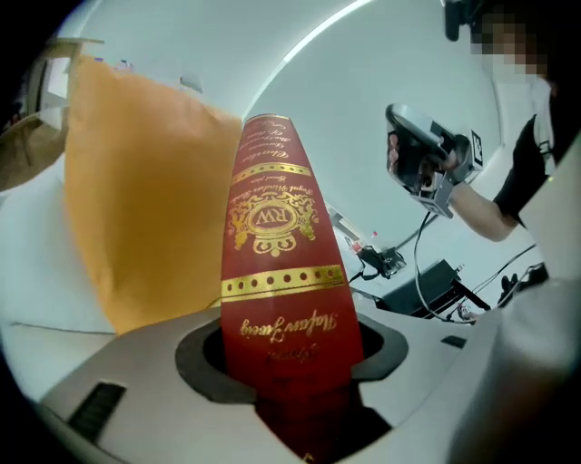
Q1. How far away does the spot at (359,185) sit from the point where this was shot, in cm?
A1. 78.8 centimetres

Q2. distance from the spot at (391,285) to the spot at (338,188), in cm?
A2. 142.4 centimetres

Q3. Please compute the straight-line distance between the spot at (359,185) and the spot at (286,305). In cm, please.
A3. 91.0 centimetres

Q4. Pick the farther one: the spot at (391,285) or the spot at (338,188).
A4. the spot at (391,285)

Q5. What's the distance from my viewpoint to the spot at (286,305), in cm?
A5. 6.4 centimetres

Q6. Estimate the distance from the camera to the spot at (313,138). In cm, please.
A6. 60.6 centimetres

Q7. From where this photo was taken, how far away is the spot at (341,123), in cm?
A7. 55.8 centimetres

